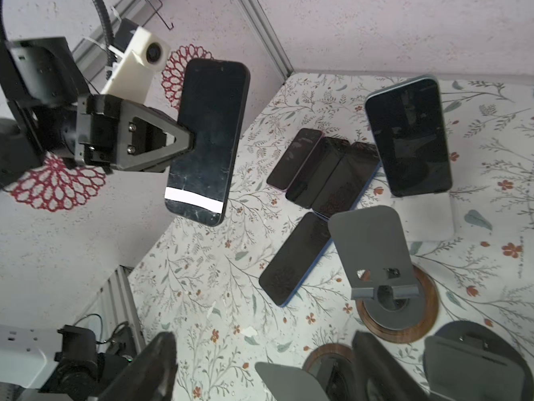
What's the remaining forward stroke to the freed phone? 19.5 cm
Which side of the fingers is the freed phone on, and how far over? 4.7 cm left
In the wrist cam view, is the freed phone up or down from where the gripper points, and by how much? 2.5 cm up
